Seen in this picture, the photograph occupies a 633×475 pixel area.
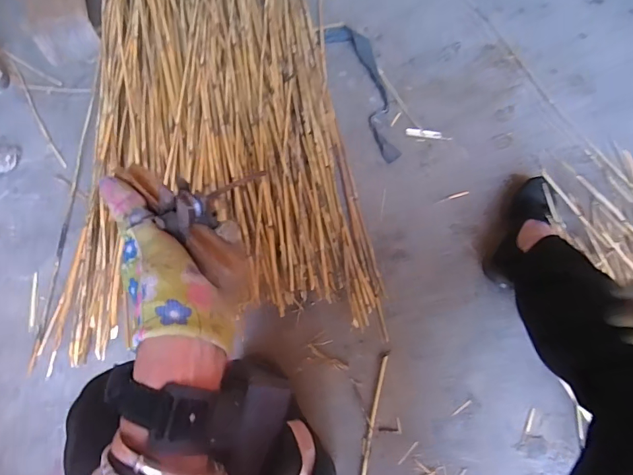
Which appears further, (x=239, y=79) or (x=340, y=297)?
(x=239, y=79)

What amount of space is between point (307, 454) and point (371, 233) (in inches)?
16.64

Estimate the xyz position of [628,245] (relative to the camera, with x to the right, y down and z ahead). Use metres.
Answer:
(0.550, 0.014, 0.733)

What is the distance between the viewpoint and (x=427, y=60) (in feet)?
3.307

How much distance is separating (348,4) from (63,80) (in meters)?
0.756

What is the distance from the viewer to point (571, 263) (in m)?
0.672

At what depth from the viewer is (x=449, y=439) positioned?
697 mm

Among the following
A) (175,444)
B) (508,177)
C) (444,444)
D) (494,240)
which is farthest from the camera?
(508,177)

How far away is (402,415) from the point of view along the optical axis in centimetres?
71.1

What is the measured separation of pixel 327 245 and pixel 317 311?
12.8cm

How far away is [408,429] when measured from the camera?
27.64 inches

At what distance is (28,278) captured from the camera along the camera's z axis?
0.816 m

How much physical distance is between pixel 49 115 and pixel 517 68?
1.138 meters

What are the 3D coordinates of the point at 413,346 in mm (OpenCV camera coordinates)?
(175, 196, 747)

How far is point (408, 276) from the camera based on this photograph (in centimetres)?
79.6

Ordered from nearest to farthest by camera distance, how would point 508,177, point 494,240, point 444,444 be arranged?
1. point 444,444
2. point 494,240
3. point 508,177

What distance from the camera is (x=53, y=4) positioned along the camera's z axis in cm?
94.4

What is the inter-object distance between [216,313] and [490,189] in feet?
2.533

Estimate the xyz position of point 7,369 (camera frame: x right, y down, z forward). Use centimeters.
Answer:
(-56.4, 24.0, 75.6)

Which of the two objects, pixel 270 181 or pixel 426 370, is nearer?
pixel 426 370

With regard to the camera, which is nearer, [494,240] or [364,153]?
[494,240]

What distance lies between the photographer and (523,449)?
27.29 inches

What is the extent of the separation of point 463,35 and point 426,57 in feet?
0.459
